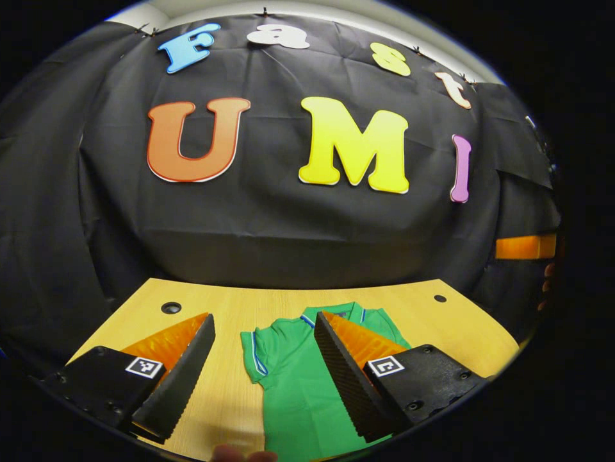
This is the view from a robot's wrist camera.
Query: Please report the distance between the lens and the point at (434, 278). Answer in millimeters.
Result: Around 706 millimeters
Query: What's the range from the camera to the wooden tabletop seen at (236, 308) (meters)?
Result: Around 0.434 meters
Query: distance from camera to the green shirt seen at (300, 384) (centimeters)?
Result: Around 24.3 centimeters
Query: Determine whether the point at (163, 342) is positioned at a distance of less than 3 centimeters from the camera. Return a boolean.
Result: False
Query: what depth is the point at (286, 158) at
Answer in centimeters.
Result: Around 48.7 centimeters
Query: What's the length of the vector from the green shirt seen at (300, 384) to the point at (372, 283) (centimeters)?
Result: Around 45.5 centimeters
